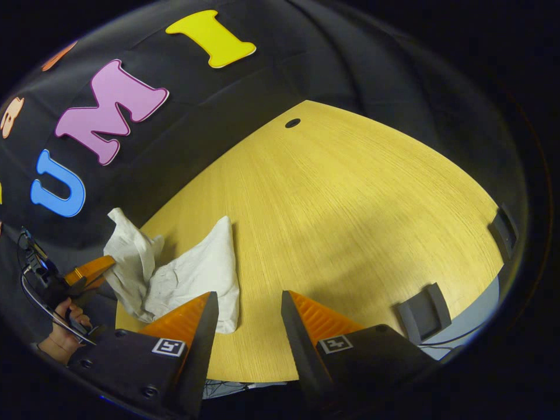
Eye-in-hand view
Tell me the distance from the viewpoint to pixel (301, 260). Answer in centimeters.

about 27.2 centimeters

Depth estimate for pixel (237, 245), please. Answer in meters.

about 0.362 meters

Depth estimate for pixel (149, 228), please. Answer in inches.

about 26.0 inches

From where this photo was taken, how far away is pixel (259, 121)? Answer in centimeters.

about 62.7 centimeters

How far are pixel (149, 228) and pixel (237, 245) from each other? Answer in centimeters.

about 56.1 centimeters

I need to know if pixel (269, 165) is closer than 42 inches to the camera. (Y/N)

Y

